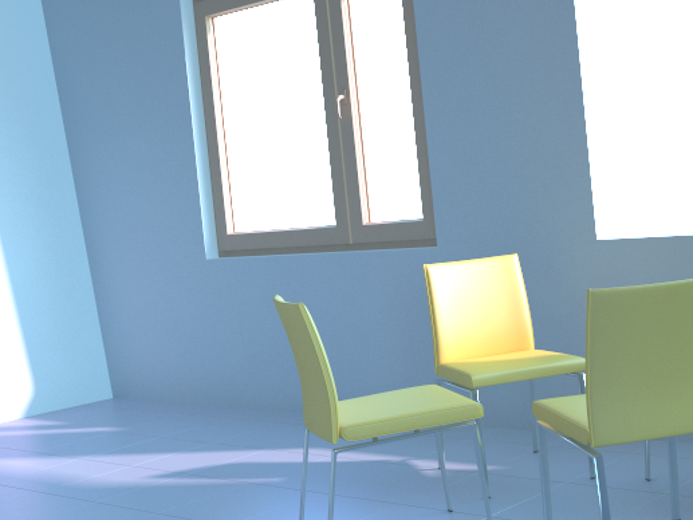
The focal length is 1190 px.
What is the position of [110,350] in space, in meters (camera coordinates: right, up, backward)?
(-1.25, -0.48, -6.45)

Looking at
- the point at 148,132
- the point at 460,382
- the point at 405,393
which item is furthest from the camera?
the point at 148,132

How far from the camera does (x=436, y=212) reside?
472 cm

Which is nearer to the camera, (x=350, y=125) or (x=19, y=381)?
(x=350, y=125)

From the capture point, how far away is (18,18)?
21.2ft

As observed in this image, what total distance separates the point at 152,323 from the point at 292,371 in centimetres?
105

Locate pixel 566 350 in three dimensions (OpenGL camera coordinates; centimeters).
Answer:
(81, -33, -434)

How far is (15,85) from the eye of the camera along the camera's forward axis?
638 cm

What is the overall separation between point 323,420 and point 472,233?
1666 mm

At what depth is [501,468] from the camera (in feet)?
13.0

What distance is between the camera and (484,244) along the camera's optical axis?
4.56 m

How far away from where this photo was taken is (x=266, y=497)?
13.0 ft

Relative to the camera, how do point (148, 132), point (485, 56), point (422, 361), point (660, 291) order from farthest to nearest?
1. point (148, 132)
2. point (422, 361)
3. point (485, 56)
4. point (660, 291)

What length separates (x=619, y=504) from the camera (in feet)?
11.1

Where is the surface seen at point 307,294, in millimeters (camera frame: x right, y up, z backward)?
(-169, -150, -5304)

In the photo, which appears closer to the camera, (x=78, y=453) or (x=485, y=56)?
(x=485, y=56)

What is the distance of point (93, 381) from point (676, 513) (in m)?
3.93

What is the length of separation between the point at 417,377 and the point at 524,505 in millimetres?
1433

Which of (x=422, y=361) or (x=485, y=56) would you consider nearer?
(x=485, y=56)

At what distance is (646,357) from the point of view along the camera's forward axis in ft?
8.80

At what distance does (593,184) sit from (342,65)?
1380 millimetres

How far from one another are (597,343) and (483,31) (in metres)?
2.07

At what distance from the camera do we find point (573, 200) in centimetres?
424
